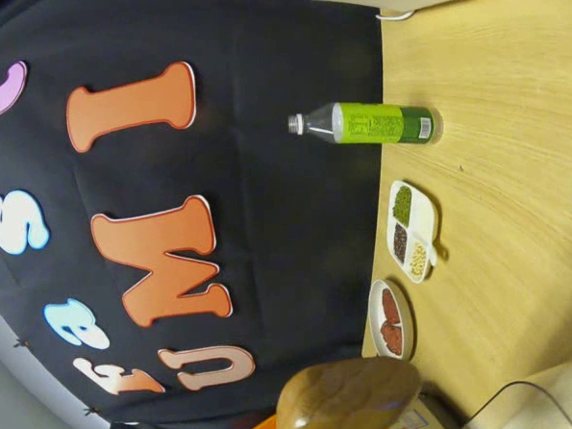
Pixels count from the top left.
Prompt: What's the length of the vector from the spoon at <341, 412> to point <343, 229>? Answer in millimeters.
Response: Best guess: 674 mm.

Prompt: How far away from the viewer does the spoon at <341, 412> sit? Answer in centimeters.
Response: It's roughly 6.5 cm from the lens.

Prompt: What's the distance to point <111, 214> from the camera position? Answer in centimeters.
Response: Approximately 65.6 cm.

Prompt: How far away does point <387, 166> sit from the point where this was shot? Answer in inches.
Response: That's 24.3 in.

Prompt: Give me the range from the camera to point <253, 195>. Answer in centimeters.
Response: Looks like 67.7 cm.

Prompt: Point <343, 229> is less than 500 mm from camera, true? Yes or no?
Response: no

